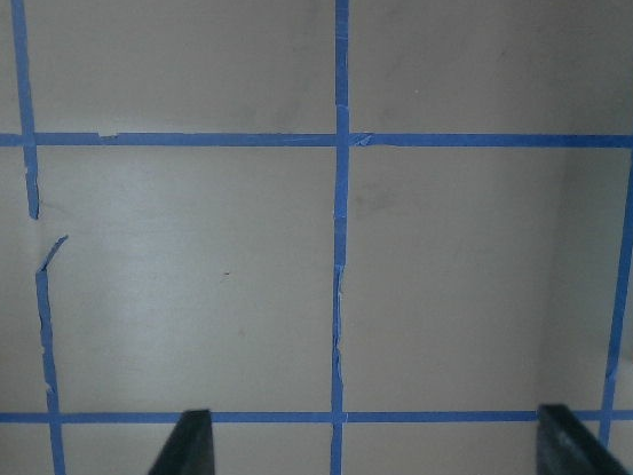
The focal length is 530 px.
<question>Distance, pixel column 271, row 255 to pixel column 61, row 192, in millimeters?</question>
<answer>about 174 mm</answer>
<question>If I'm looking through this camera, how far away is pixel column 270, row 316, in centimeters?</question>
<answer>about 44.9 cm</answer>
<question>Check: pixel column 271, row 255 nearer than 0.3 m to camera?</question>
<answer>no</answer>
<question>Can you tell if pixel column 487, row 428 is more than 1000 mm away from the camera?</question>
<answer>no</answer>
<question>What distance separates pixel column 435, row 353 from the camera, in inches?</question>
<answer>about 17.9 in</answer>
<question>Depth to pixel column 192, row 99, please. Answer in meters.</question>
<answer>about 0.412 m</answer>
